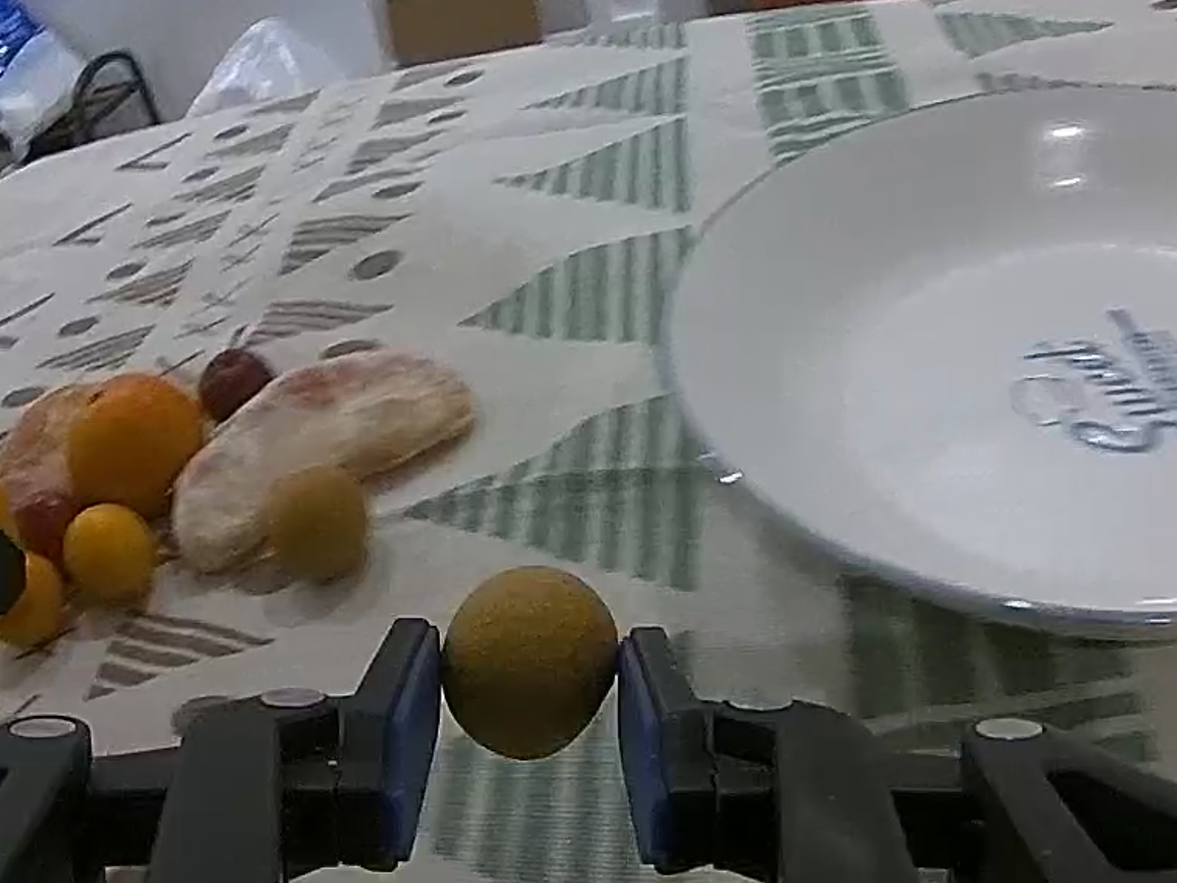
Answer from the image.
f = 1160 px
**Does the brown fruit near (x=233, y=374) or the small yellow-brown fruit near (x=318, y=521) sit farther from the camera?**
The brown fruit

